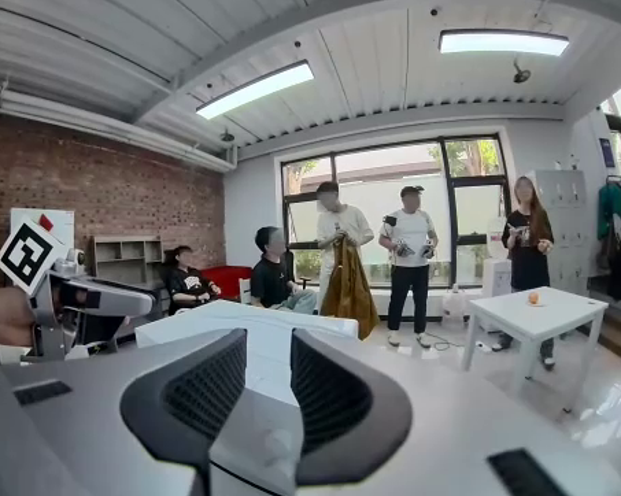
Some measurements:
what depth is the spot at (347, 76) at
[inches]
around 73.0 in
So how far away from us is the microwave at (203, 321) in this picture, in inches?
around 18.2 in
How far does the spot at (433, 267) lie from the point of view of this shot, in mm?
around 3063 mm
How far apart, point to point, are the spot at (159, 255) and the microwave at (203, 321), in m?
around 2.637 m
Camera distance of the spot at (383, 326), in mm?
around 2813 mm
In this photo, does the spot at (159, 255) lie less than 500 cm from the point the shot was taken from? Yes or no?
yes
